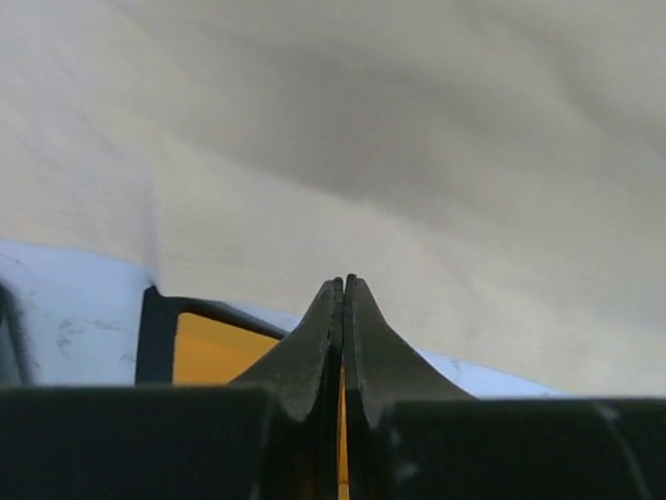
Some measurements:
Question: I need to know: is the surface at <338, 360> nearer the camera than the surface at <141, 320> is?
Answer: Yes

Question: how far away is the surface at <265, 157> from the camera in this shot
(Unit: mm)
Answer: Maybe 179 millimetres.

Question: Tell me how far it is between the surface at <338, 360> and the surface at <265, 157>. (Unit: mm)
Answer: It comes to 103 millimetres.

